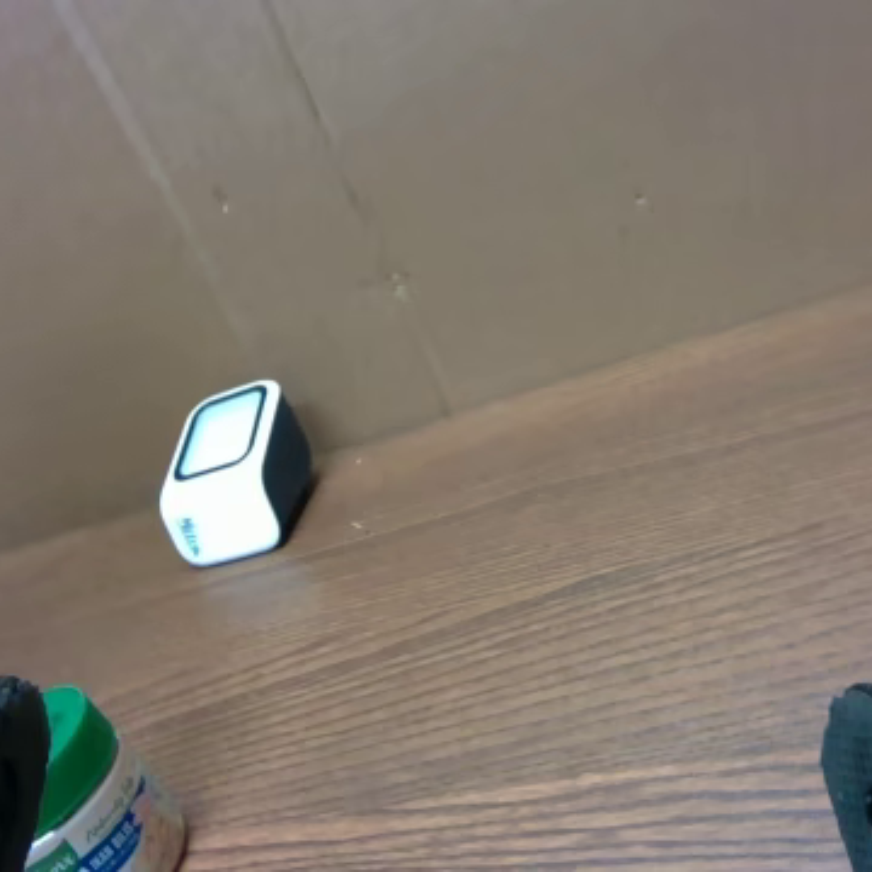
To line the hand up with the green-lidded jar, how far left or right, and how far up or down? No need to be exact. Go 137 millimeters left and 201 millimeters down.
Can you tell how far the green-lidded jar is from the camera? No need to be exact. It's about 311 millimeters away.
